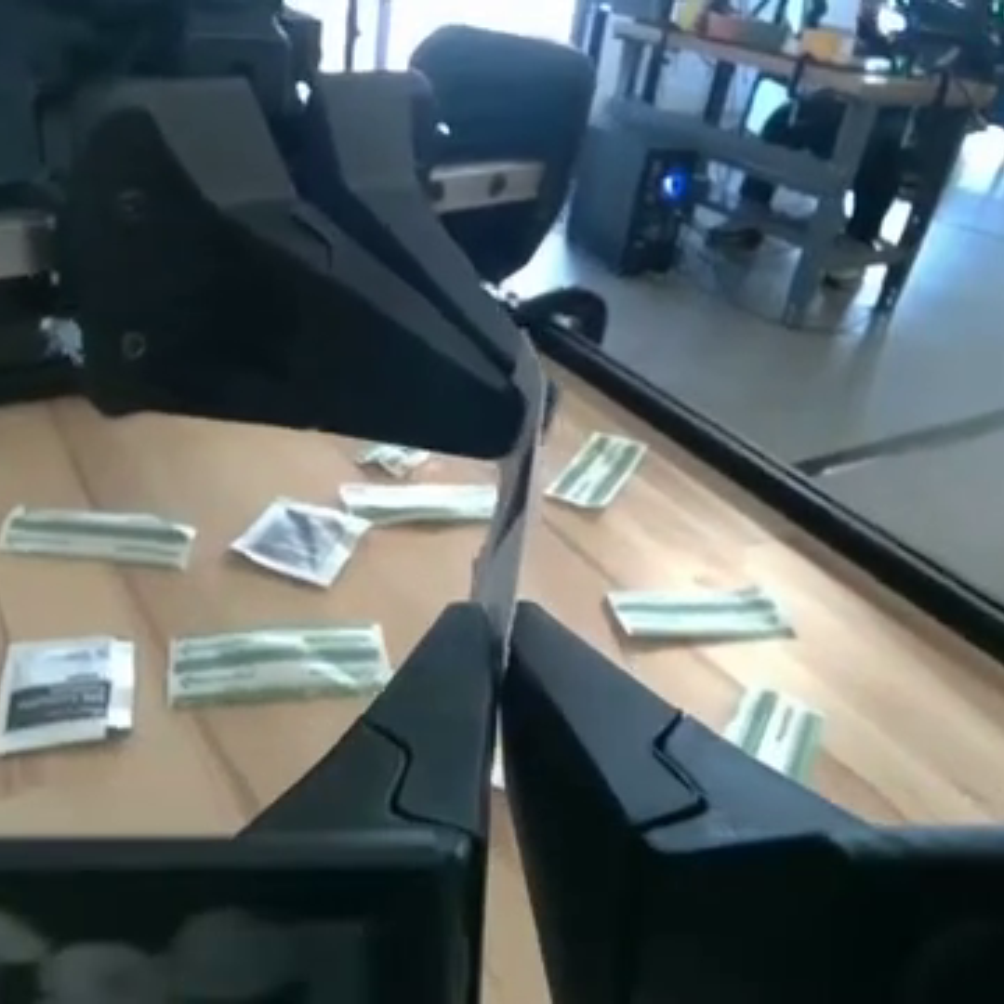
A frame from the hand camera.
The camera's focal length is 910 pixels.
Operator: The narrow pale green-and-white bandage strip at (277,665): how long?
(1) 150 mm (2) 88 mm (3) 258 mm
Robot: 2
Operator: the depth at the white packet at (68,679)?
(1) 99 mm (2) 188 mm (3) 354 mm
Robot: 3
